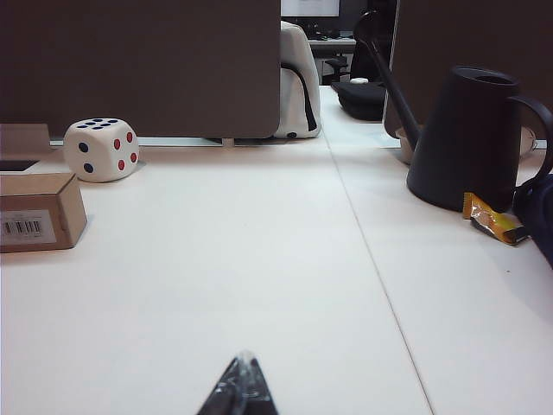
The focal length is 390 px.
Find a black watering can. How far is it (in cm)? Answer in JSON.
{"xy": [465, 149], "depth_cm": 51.2}
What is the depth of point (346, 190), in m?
0.595
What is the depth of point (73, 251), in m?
0.436
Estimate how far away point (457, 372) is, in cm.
29.7
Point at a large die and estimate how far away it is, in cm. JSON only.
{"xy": [100, 146], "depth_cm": 57.7}
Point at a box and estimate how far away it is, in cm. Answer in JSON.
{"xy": [43, 216], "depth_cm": 41.9}
